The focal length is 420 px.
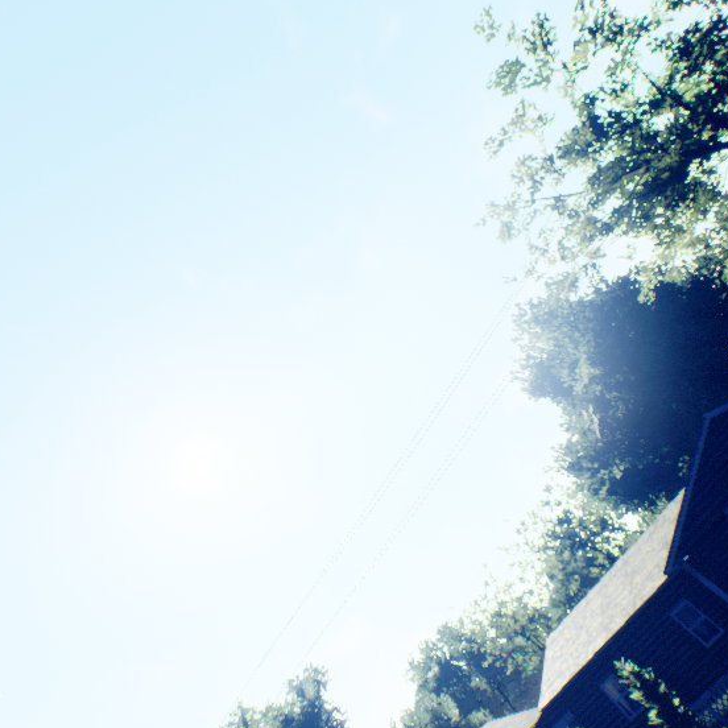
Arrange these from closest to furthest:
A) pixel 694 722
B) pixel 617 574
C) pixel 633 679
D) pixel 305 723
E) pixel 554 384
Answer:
pixel 694 722 → pixel 633 679 → pixel 617 574 → pixel 554 384 → pixel 305 723

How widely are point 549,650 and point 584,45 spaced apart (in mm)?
30297

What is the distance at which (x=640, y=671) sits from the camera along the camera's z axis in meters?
13.6

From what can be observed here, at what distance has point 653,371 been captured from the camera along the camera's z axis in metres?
34.8

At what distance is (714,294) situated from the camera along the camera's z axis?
43.8 meters

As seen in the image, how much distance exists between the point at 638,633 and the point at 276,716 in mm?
70342

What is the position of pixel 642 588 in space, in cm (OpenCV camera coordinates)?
(1303, 1062, 2022)

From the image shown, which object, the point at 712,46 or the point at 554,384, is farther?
the point at 554,384

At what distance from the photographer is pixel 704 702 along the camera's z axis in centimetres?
1831

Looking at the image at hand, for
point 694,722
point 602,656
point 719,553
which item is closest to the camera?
point 694,722

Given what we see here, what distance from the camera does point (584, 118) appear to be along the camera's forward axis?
16.5 metres

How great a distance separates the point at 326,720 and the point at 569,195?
78.0 m

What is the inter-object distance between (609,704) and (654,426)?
71.0 feet

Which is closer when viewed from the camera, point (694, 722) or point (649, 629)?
point (694, 722)

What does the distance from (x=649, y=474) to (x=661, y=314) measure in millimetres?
14528

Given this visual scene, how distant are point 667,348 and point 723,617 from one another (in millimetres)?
29292

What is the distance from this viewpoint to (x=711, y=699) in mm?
18262

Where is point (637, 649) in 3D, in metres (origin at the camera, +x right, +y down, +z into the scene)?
(12.79, 13.47, 20.13)

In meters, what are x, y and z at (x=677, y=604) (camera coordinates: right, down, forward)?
(14.18, 11.00, 19.64)

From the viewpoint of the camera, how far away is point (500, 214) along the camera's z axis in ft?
65.7

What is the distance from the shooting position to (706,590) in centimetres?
1915

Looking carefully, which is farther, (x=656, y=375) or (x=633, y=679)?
(x=656, y=375)

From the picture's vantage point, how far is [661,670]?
63.7 ft
